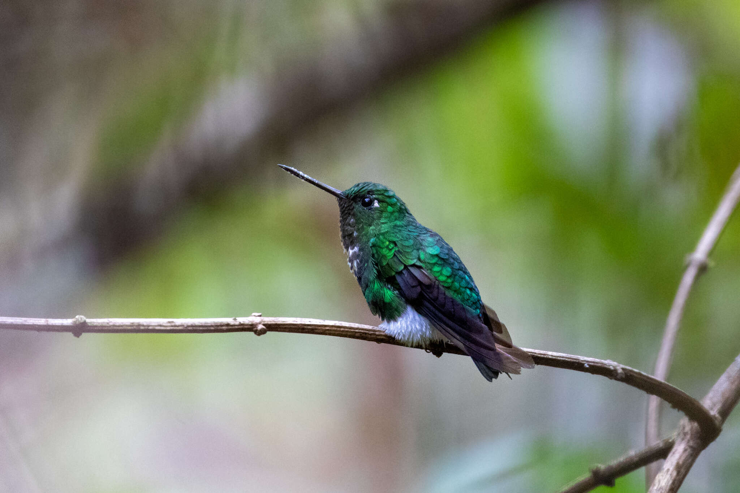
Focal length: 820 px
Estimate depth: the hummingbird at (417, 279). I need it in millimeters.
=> Relative to the camera, the hummingbird at (417, 279) sits at a depth of 233 mm.
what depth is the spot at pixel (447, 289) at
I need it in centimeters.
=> The spot at pixel (447, 289) is at a depth of 22.7 cm.
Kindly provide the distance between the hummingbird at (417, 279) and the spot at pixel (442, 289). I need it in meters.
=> The hummingbird at (417, 279) and the spot at pixel (442, 289) are 0.009 m apart.
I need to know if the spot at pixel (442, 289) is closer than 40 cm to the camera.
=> Yes
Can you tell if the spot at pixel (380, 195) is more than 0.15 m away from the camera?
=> Yes
